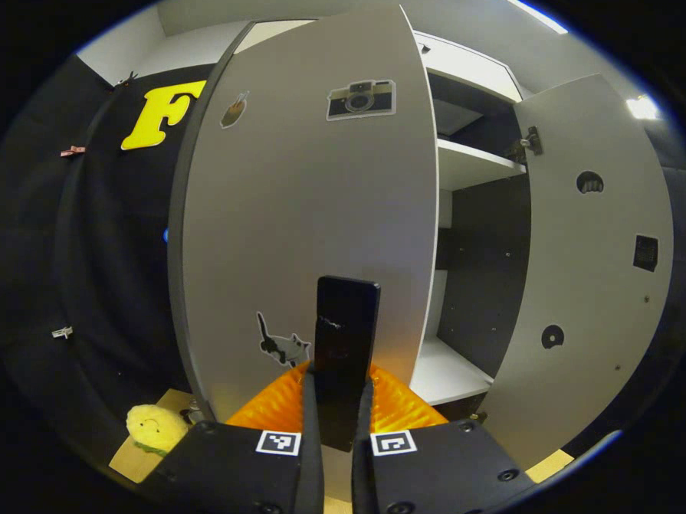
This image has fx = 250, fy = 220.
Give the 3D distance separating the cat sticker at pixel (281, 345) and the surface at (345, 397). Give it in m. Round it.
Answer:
Looks like 0.06 m.
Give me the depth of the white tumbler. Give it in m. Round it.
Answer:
I can't answer that: there isn't a white tumbler in the photo.
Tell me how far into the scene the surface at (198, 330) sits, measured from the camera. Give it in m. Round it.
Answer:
I'd estimate 0.14 m.
